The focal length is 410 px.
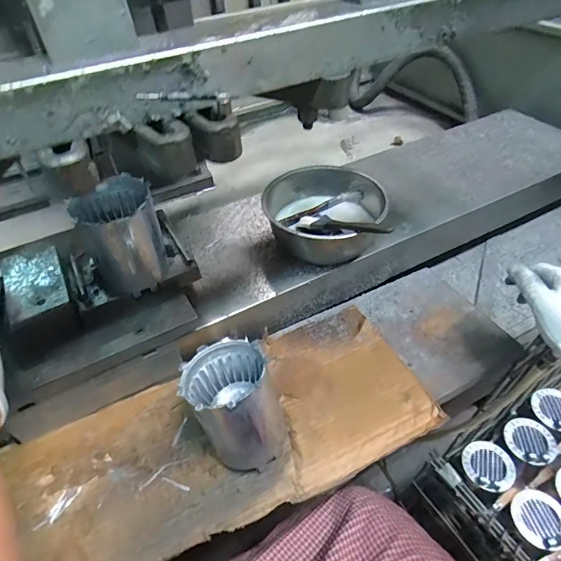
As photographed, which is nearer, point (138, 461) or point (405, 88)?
point (138, 461)

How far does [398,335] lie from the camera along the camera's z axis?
0.596 metres

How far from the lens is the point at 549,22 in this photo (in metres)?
0.850

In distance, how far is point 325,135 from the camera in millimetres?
1139

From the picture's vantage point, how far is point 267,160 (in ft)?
3.626

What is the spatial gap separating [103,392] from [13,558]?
24.0 cm

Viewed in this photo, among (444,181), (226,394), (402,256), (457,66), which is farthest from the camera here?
(457,66)

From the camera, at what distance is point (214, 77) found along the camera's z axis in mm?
292

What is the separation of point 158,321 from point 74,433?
17.4 centimetres

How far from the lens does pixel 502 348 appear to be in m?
0.574

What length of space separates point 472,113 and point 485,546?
3.225 feet

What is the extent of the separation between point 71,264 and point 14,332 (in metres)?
0.120

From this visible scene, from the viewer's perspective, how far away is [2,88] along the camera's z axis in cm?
23.7

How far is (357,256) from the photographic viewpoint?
2.078 ft

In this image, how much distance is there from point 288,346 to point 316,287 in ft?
0.352

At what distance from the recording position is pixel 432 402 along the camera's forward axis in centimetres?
50.7

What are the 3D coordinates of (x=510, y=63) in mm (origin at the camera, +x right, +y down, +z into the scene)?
(562, -530, 1008)

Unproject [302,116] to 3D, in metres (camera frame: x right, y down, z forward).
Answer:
(0.020, -0.148, 0.371)

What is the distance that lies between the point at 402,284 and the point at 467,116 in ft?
2.231

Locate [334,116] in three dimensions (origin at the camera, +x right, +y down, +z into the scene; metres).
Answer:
(0.159, -0.483, 1.211)

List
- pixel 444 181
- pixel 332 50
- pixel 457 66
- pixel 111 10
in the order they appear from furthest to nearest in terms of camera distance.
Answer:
pixel 457 66, pixel 444 181, pixel 332 50, pixel 111 10

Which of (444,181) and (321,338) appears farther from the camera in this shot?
(444,181)
